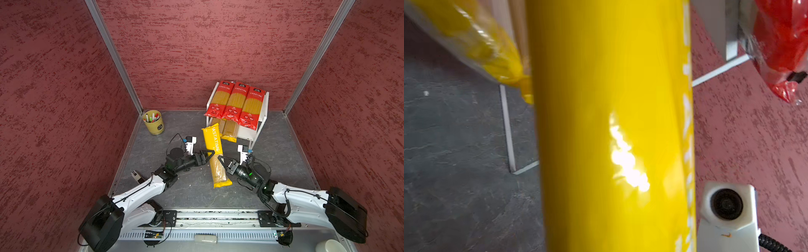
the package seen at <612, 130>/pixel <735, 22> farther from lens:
pixel <735, 22>
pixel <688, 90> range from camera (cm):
8.1
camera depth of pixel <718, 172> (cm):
67.6
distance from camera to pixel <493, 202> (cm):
33.2
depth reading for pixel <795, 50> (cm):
19.3
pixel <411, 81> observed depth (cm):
29.7
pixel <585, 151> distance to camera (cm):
6.0
